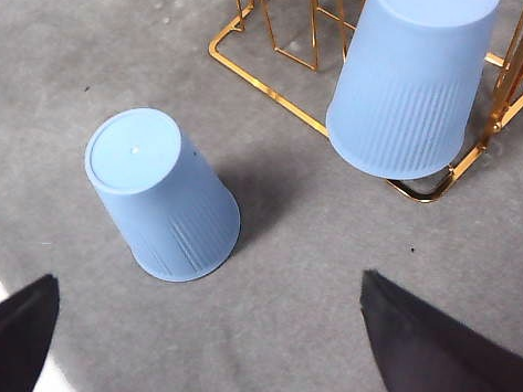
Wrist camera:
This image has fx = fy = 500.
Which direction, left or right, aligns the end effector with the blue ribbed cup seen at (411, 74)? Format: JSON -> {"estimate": "right"}
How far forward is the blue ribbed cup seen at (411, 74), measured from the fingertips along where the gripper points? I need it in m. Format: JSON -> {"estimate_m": 0.119}
